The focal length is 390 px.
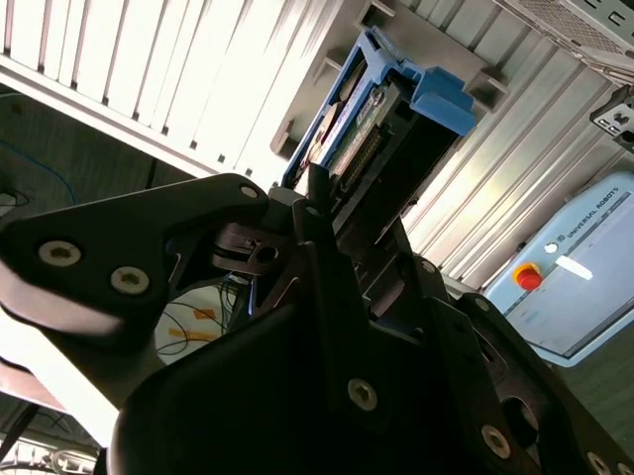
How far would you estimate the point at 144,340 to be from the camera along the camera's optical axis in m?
0.073

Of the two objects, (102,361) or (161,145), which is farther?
(161,145)

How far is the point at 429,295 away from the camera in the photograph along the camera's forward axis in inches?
4.41

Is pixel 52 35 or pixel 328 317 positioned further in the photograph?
pixel 52 35

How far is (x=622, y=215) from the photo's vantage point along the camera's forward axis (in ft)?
1.621

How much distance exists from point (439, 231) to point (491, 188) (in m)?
0.091

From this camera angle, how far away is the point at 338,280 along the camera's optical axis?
0.306 feet

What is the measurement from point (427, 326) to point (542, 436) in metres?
0.035

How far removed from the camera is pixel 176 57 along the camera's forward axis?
460mm

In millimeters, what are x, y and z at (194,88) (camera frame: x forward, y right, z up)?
(478, -149, 180)

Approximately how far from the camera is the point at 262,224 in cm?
11.5

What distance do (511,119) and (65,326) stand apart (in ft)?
1.688

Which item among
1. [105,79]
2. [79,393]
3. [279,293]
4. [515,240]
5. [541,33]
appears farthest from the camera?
[515,240]

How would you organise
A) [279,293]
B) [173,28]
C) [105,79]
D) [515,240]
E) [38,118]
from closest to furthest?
[279,293] → [173,28] → [105,79] → [515,240] → [38,118]

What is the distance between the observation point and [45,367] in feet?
0.235

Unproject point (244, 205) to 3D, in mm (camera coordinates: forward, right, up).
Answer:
(108, -20, 8)

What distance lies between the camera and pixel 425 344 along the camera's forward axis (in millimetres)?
95

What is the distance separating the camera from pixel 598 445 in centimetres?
8.6

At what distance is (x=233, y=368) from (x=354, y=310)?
30 mm

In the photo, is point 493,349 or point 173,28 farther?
point 173,28

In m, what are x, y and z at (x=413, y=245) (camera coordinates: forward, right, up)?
(0.580, 0.144, -0.015)
